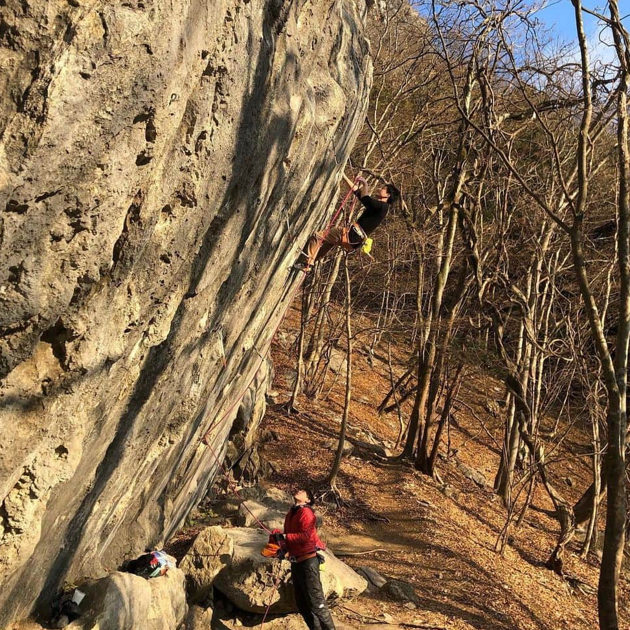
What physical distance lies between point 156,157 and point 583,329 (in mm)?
12634

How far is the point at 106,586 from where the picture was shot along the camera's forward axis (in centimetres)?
444

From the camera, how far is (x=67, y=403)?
3.64m

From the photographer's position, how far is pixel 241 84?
441 centimetres

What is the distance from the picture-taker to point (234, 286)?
232 inches

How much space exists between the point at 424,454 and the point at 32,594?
36.4 ft

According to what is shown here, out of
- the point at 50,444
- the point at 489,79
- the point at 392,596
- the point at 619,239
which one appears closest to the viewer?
the point at 50,444

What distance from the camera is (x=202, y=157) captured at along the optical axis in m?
4.19

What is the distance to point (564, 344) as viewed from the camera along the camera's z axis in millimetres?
10061

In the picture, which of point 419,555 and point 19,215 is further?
point 419,555

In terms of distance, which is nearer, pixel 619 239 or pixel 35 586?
pixel 35 586

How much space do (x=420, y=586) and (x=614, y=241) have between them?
33.9 ft

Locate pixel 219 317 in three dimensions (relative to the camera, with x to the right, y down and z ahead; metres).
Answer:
(-0.85, 0.02, 5.88)

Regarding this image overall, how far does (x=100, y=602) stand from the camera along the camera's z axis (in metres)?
4.31

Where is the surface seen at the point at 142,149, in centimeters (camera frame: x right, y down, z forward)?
(-89, -85, 343)

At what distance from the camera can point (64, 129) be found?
2.79m

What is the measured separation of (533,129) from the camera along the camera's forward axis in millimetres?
16472

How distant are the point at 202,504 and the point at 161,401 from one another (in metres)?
5.15

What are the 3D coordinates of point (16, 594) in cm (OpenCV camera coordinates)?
(-177, 165, 390)

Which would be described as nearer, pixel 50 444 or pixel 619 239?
pixel 50 444

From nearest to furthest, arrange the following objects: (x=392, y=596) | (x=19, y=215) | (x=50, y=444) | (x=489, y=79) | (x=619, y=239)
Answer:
(x=19, y=215)
(x=50, y=444)
(x=619, y=239)
(x=392, y=596)
(x=489, y=79)

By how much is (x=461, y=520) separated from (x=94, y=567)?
28.7 ft

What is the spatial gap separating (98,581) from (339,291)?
1717 centimetres
